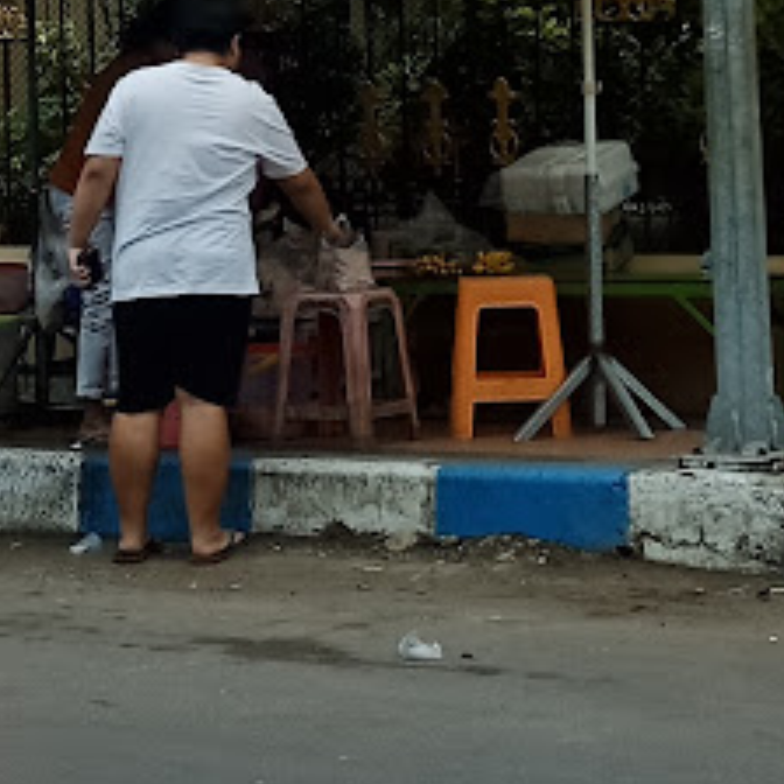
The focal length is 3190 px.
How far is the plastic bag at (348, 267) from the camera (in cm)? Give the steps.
Endpoints: (359, 235), (359, 292)
True size ≈ 17.4 cm
Apparent size = 292 - 235 = 57 px
Distance = focal length · true size / apparent size = 3190 · 17.4 / 57 = 973.8 cm
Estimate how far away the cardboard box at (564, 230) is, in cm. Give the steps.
Endpoints: (504, 233), (625, 228)
True size ≈ 39.4 cm
Apparent size = √((625 - 504)² + (233 - 228)²) = 121 px
Distance = focal length · true size / apparent size = 3190 · 39.4 / 121 = 1038.7 cm
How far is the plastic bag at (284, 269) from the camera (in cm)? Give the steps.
Endpoints: (284, 222), (284, 307)
True size ≈ 26.4 cm
Apparent size = 307 - 222 = 85 px
Distance = focal length · true size / apparent size = 3190 · 26.4 / 85 = 990.8 cm
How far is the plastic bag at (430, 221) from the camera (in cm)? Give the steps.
Endpoints: (372, 243), (489, 243)
True size ≈ 38.7 cm
Apparent size = 489 - 372 = 117 px
Distance = focal length · true size / apparent size = 3190 · 38.7 / 117 = 1055.2 cm
